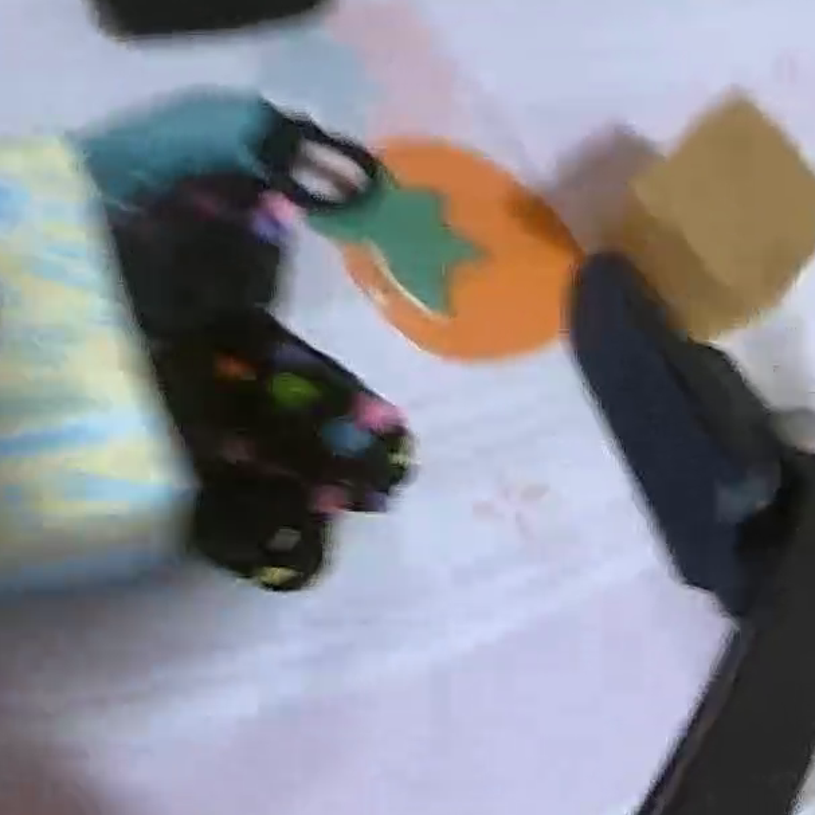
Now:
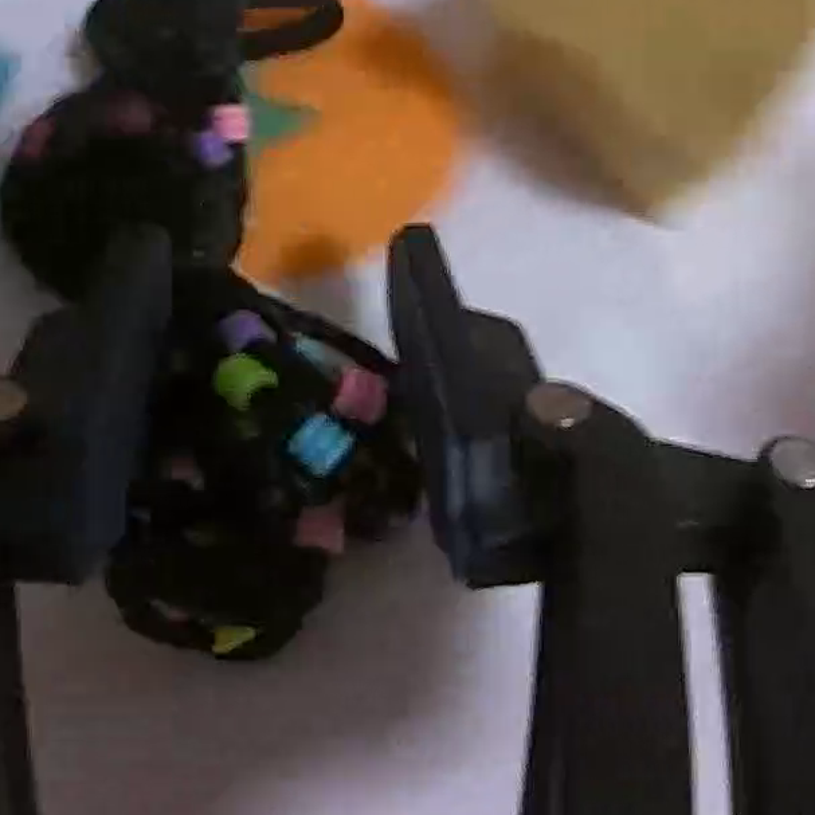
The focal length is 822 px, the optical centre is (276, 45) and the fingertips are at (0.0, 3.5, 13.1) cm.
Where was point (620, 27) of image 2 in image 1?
[711, 225]
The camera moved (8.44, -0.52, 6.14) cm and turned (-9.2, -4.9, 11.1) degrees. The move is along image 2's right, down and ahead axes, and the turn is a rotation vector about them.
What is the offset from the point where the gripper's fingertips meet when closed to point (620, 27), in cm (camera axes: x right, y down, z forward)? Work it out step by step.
Same point in image 1: (711, 225)
Lens distortion: too large to triangulate
Depth by eye ≈ 13.7 cm
Right of the camera ≈ 6.1 cm
Down from the camera ≈ -0.3 cm
From the fingertips = (right, down, depth) − fingertips = (6.1, -0.3, 13.7) − (0.0, 3.5, 13.1) = (6.1, -3.8, 0.6) cm
Between the fingers? no
